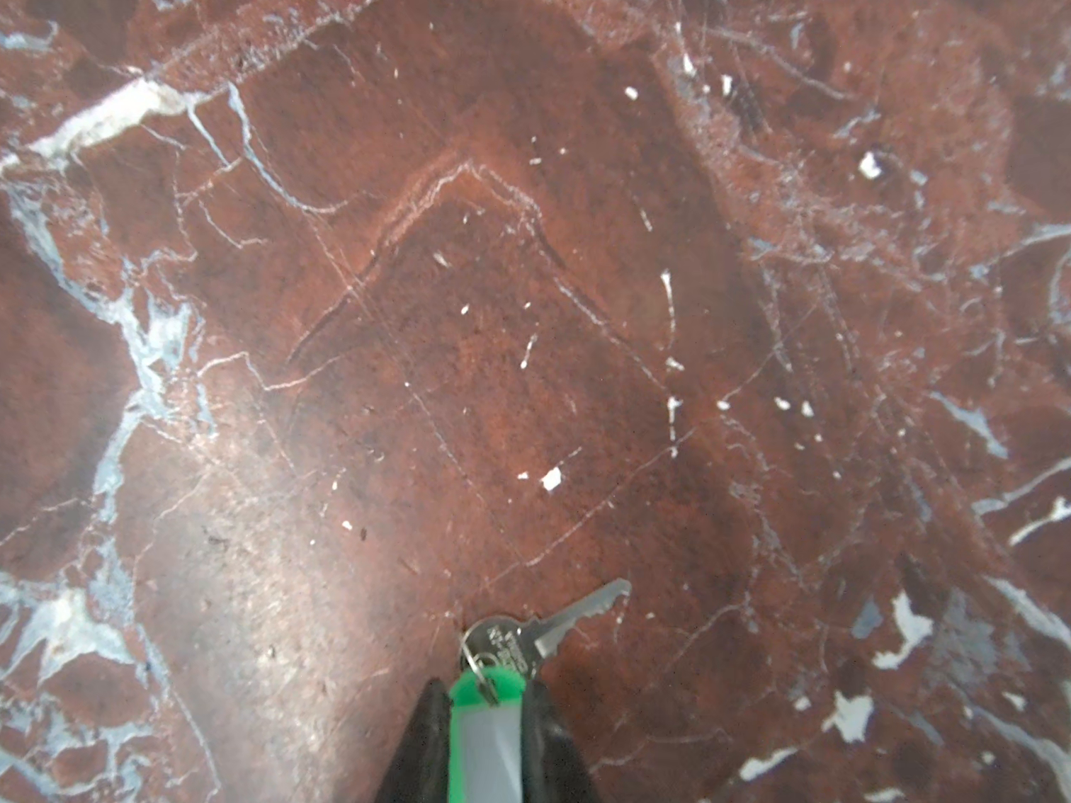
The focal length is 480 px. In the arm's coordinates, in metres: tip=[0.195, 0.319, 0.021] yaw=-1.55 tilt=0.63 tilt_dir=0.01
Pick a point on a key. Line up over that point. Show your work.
Key: at (552, 632)
Going straight down, the gripper lands at: (473, 682)
Error right in the picture ≈ 0.017 m
Error up in the picture ≈ 0.009 m
Picture right, in the arm's axes = (cos(yaw), sin(yaw)) = (cos(-1.55), sin(-1.55)) = (0.021, -1.000)
Picture up, in the arm's axes = (-sin(yaw), cos(yaw)) = (1.000, 0.021)
Move = error right × picture right + error up × picture up = 0.017 × (0.021, -1.000) + 0.009 × (1.000, 0.021) = (0.009, -0.017) m
Target = tip + move = (0.195, 0.319) + (0.009, -0.017) = (0.204, 0.302) m
Distance to move = √(0.009² + (-0.017)²) = 0.019 m
Lined up before the move (within 0.02 m)? 0.019 < 0.02, so yes
